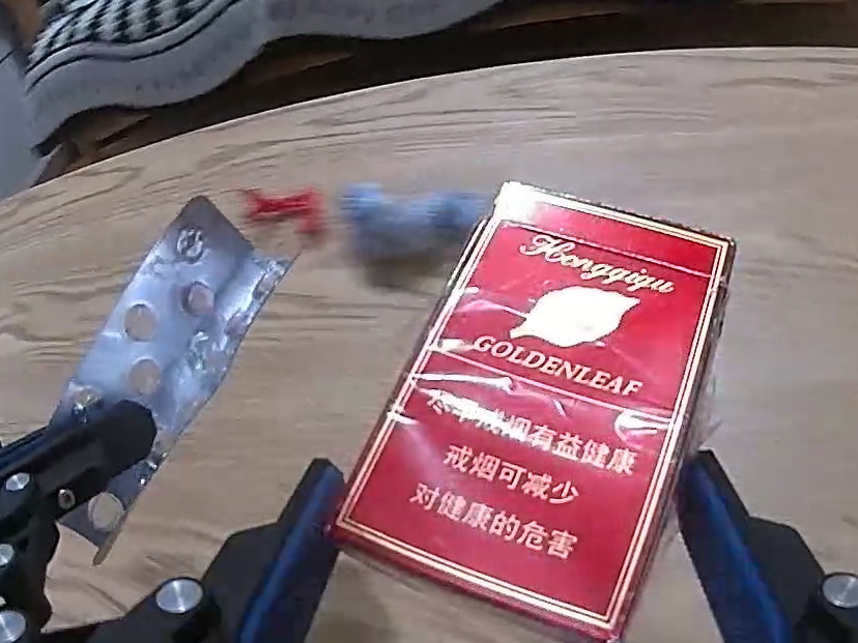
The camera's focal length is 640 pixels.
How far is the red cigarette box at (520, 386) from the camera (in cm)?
11.9
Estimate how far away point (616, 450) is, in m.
0.11
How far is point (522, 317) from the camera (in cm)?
12.4
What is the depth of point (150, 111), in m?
0.94
